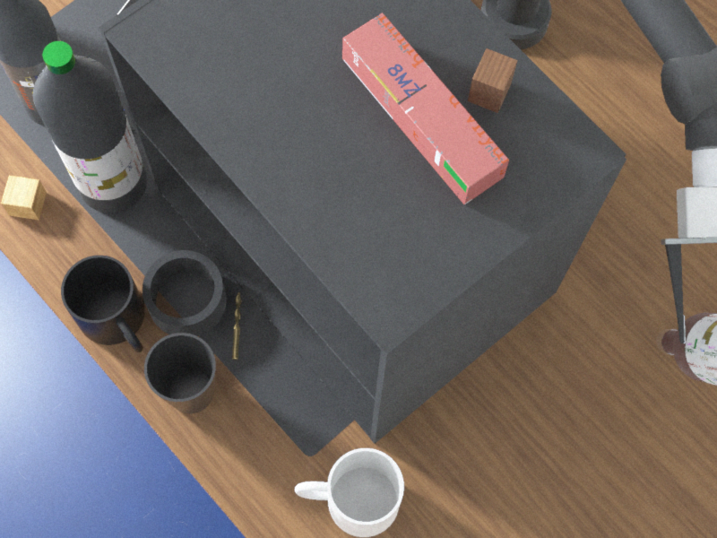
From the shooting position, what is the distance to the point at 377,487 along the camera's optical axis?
1356mm

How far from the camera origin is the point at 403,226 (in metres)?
1.066

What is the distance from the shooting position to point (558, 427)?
4.553 ft

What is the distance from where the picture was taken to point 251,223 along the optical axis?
1.264 metres

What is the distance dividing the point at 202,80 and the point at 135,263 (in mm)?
398

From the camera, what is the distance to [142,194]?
147.9cm

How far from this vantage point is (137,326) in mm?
1412

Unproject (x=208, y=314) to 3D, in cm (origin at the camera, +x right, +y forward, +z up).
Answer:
(-17.7, 137.9, -5.3)

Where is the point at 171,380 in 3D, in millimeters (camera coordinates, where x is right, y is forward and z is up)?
(-222, 1392, -133)

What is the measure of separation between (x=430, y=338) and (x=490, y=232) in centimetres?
11.9

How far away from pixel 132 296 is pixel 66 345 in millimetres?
1079

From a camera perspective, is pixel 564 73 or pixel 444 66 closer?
pixel 444 66

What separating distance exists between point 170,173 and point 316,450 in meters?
0.391

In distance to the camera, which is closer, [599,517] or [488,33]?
[488,33]

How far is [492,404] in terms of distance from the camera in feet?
4.580

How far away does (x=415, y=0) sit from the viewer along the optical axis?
3.771ft

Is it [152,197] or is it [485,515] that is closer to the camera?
[485,515]
